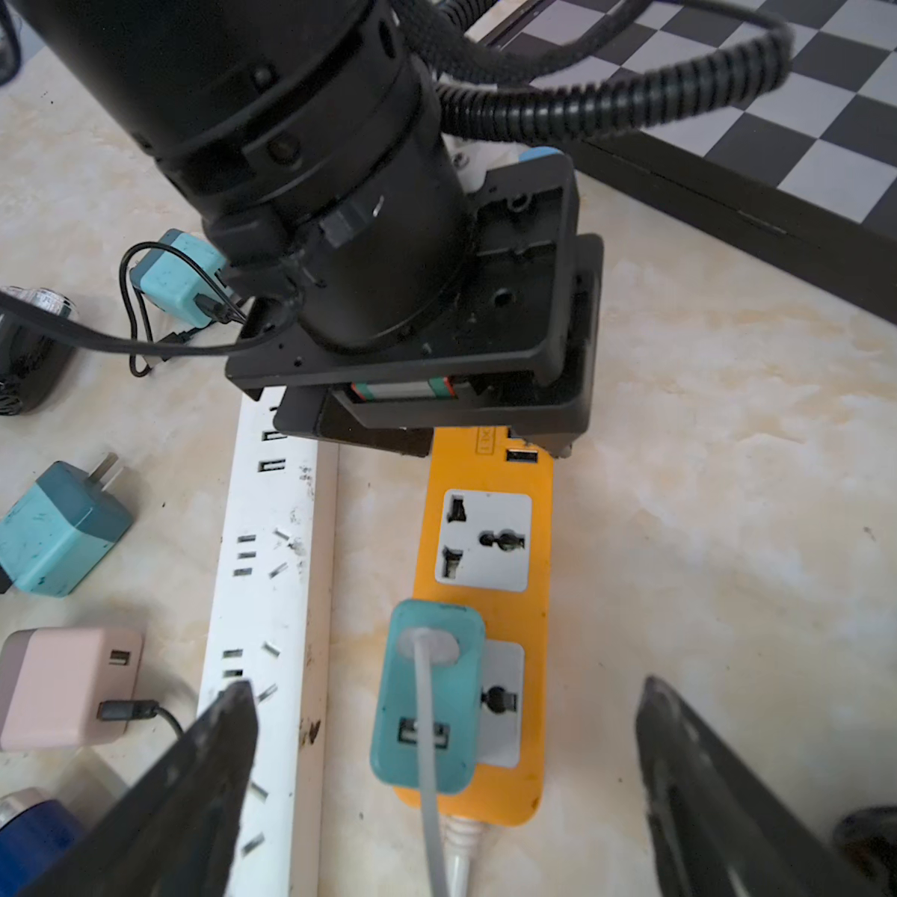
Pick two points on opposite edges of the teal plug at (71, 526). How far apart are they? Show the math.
Real size ≈ 4.4 cm
Edge pixels: (29, 488), (103, 555)
Size in the image = sqrt((103 - 29)^2 + (555 - 488)^2) = 100 px
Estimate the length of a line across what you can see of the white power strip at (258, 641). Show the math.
Real size ≈ 4.6 cm
Edge pixels: (208, 639), (328, 645)
Size in the image = sqrt((328 - 208)^2 + (645 - 639)^2) = 120 px
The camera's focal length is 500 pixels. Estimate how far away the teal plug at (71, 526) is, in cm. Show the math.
Distance from the camera = focal length * real size / size in the image = 500 * 4.4 / 100 = 22.0 cm
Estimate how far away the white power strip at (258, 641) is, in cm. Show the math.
Distance from the camera = focal length * real size / size in the image = 500 * 4.6 / 120 = 19.2 cm
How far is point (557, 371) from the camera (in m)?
0.11
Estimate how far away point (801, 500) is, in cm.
20.6
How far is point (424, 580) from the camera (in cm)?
18.5
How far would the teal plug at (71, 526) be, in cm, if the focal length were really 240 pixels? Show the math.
Distance from the camera = focal length * real size / size in the image = 240 * 4.4 / 100 = 10.6 cm
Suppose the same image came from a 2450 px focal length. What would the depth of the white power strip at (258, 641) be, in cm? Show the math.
Distance from the camera = focal length * real size / size in the image = 2450 * 4.6 / 120 = 93.9 cm
